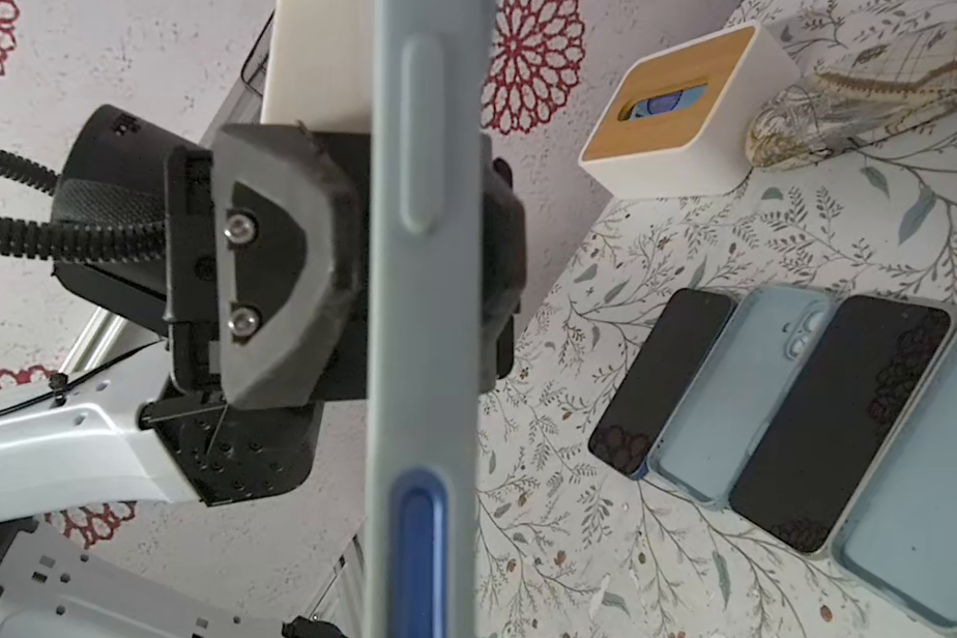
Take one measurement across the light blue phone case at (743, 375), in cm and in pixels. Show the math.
True size ≈ 15.1 cm
Edge pixels: (680, 489), (794, 286)
Size in the image = sqrt((794 - 680)^2 + (489 - 286)^2) = 233 px
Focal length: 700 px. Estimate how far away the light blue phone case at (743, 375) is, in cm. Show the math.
Distance from the camera = focal length * true size / size in the image = 700 * 15.1 / 233 = 45.4 cm
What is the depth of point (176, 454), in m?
0.304
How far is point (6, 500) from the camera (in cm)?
34.5
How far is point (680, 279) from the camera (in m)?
0.585
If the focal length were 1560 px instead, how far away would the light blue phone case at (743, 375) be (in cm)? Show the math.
Distance from the camera = focal length * true size / size in the image = 1560 * 15.1 / 233 = 101.1 cm
